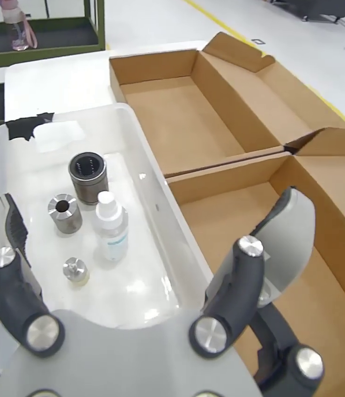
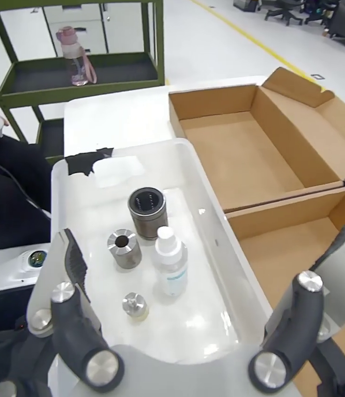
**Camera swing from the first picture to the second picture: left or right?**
Left.

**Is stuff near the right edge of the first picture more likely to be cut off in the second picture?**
Yes.

